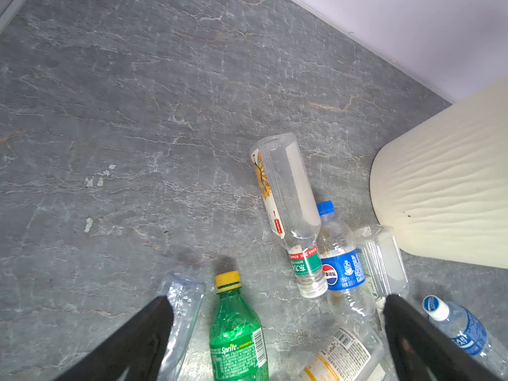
Query: Which side of the white cap located at [435, 307] are the jaws on in the picture, left or right?
(1) right
(2) left
Result: 2
Query: In this gripper-camera view, which is farther from the fingertips: the white-capped blue-labelled bottle located at [452, 318] or the yellow cap located at [228, 281]?
(1) the white-capped blue-labelled bottle
(2) the yellow cap
Result: 1
Query: Which is it in the photo: is the white-capped blue-labelled bottle located at [452, 318] to the left or to the right of the green bottle located at [238, 352]?
(1) right
(2) left
Result: 1
Query: Advancing 30 centimetres: do the gripper fingertips stop short of the white cap located at [435, 307]?
(1) No
(2) Yes
Result: 1
Query: Looking at the picture, is the yellow cap located at [228, 281] down or up from the green bottle located at [238, 352]? Just say which.
(1) down
(2) up
Result: 2
Query: If the green bottle located at [238, 352] stays put, does the white cap located at [435, 307] need a nudge closer to the camera or farther from the camera to meet it?
(1) farther
(2) closer
Result: 2
